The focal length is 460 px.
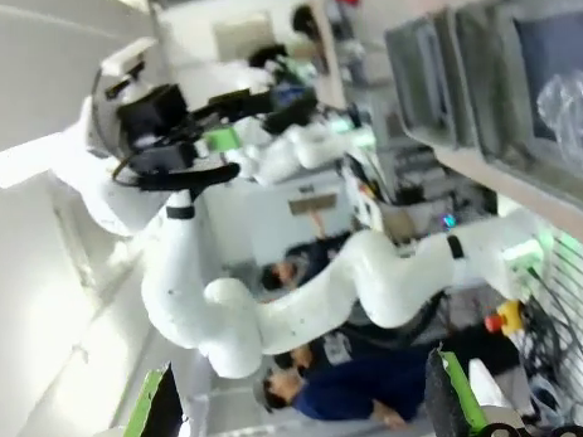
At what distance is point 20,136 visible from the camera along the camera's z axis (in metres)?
2.350

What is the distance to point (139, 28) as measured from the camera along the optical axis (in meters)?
5.184

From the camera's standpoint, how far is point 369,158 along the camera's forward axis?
2277 mm

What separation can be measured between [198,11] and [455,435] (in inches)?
257.48

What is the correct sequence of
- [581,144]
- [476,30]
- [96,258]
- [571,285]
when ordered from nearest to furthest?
[581,144] < [476,30] < [571,285] < [96,258]

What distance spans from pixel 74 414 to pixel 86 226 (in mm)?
1256

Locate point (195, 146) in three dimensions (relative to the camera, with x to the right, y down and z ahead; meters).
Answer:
(-0.097, -0.074, 0.460)

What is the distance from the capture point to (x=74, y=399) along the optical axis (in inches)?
87.27

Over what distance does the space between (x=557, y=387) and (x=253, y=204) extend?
5022 millimetres

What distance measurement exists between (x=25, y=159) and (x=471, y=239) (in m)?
2.444

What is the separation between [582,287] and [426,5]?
609mm

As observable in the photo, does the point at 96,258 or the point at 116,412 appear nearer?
the point at 116,412

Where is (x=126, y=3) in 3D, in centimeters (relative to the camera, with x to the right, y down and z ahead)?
(-196.1, -262.0, 488.0)

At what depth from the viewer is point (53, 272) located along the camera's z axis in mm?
2399

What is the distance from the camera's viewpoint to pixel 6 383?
173.8cm

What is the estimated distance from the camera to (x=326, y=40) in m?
2.212

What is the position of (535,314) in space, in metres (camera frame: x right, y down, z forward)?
(0.529, 0.199, 0.881)

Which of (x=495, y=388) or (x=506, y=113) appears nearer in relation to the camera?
(x=506, y=113)

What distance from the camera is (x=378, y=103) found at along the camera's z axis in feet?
7.409

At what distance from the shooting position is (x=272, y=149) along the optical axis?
2.416m

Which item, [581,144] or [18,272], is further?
[18,272]

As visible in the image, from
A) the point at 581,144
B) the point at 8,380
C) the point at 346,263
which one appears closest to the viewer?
the point at 581,144

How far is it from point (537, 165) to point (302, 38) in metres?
2.206
